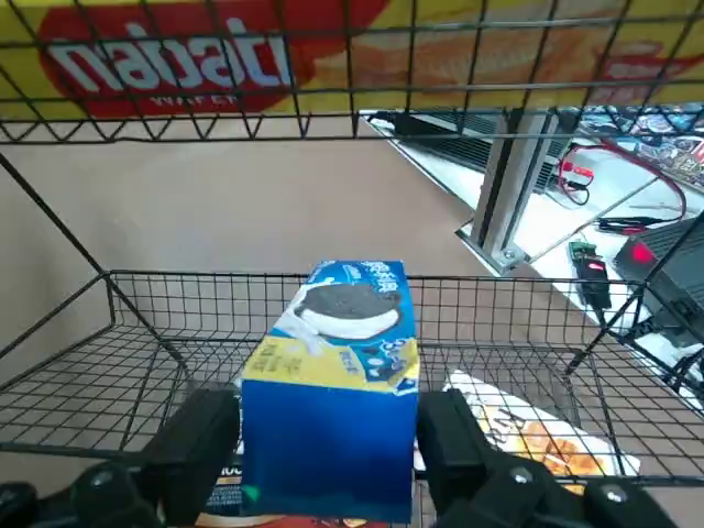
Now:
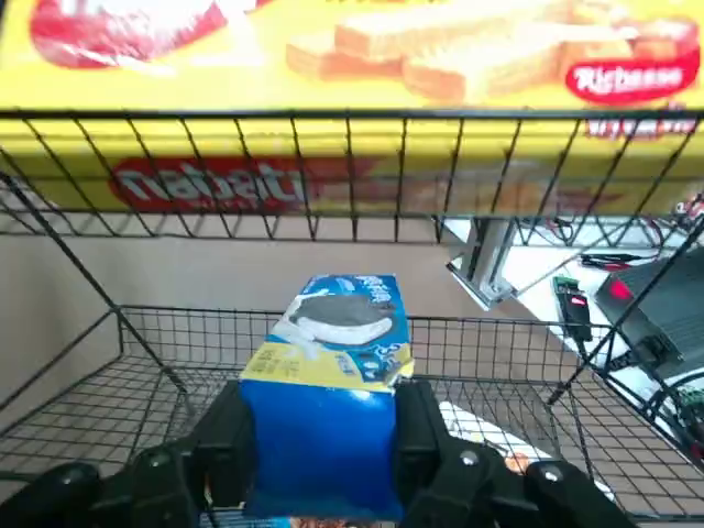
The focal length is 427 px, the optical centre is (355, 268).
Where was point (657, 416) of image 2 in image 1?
[682, 383]
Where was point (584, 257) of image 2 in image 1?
[601, 222]
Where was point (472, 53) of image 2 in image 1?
out of view
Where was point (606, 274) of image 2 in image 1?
[626, 238]
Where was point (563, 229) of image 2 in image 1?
[579, 193]
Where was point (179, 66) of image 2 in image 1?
out of view
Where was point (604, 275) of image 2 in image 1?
[623, 239]
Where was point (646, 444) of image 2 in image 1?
[671, 413]
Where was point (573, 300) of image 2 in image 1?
[591, 266]
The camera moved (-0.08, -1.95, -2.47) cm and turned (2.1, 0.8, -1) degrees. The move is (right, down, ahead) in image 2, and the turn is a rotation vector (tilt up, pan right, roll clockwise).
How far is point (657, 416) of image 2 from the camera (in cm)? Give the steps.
In image 1: (682, 383)
Lens distortion: small
With the camera's turn undone = (682, 383) rotated by (-2.1, -0.8, 1) degrees = (674, 404)
Disparity in x = 674 - 657 = 17 px
Pixels from centre = 674 - 355 = 319 px
Depth = (focal length * move right - pixels from centre * move ahead) / disparity = (427 * (-0.08) - 319 * (-2.47)) / 17 = (-34.16 - (-787.93)) / 17 = 753.77 / 17 = 44.3 cm
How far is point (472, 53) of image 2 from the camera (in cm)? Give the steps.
In image 1: out of view, so can't triangulate
Depth ≈ 10.9 cm
